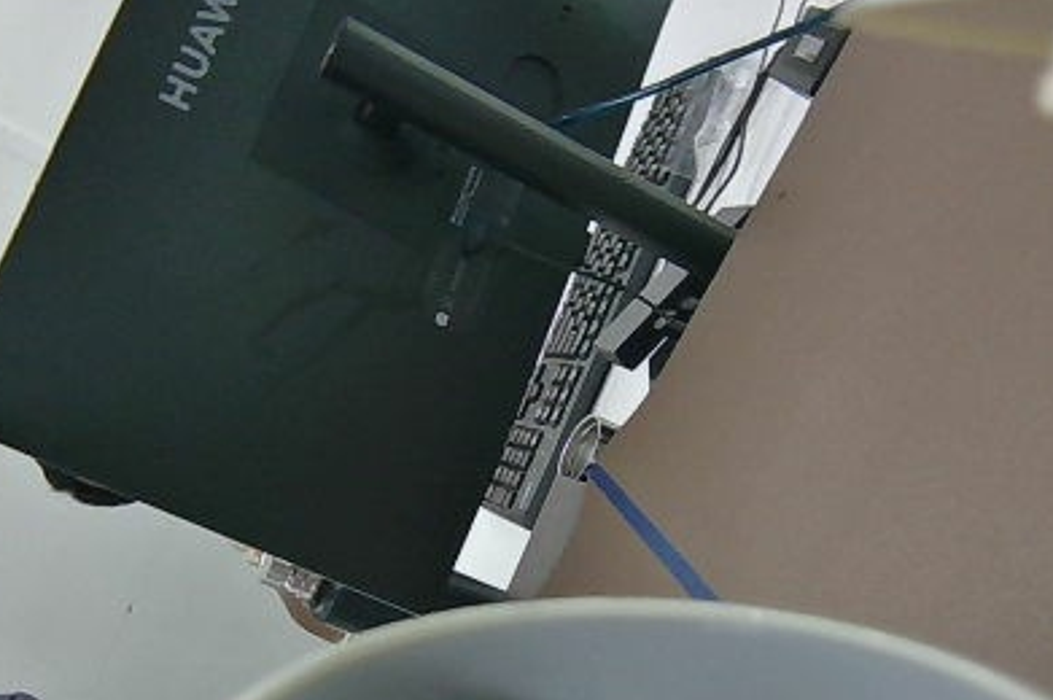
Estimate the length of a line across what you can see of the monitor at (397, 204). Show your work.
True size ≈ 31.2 cm
Opposite edges: (86, 76), (567, 274)
Size in pixels = √((567 - 86)² + (274 - 76)²) = 520 px
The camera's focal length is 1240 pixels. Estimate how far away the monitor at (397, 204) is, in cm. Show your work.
Depth = focal length × true size / size in pixels = 1240 × 31.2 / 520 = 74.4 cm
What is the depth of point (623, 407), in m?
0.977
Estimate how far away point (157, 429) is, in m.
0.715
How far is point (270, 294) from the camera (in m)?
0.739
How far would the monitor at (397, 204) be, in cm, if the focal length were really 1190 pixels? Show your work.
Depth = focal length × true size / size in pixels = 1190 × 31.2 / 520 = 71.4 cm
